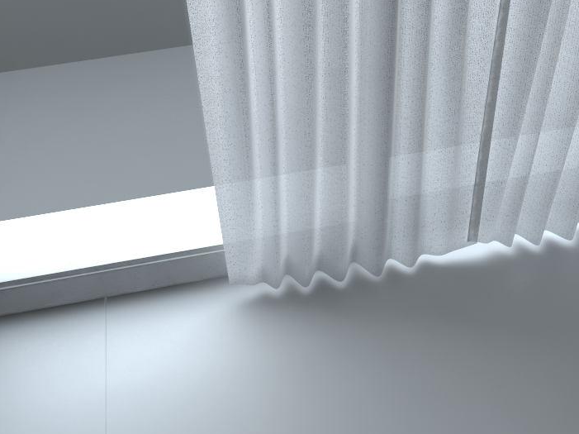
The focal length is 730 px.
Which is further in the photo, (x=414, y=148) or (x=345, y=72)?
(x=414, y=148)

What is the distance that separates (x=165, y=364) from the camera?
5.45 feet

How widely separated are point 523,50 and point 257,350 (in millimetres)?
869

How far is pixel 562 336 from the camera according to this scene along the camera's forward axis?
1665mm

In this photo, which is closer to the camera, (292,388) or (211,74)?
(211,74)

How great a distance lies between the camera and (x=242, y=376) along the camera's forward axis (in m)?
1.63

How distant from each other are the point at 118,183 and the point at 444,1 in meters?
0.82

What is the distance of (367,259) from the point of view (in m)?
1.80

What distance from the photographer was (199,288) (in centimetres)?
183

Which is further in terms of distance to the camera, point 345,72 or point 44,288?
point 44,288

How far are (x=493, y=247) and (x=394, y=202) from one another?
330 millimetres

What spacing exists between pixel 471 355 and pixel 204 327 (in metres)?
0.61

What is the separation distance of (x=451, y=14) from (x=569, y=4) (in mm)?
244

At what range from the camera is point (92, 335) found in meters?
1.74

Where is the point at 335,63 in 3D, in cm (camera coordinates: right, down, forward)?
(9, -30, 143)

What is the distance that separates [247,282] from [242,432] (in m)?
0.38

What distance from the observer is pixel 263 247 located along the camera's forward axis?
5.70 ft

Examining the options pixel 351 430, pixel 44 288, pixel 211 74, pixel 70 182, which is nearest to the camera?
pixel 211 74

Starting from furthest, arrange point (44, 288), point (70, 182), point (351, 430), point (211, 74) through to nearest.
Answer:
point (44, 288) > point (70, 182) > point (351, 430) > point (211, 74)

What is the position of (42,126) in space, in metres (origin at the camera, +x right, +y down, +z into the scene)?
(-0.53, -0.19, 1.54)

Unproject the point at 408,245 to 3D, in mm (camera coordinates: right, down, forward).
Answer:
(289, 70, 1788)

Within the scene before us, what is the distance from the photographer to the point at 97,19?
1407 millimetres

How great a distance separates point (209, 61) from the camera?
1.39 meters
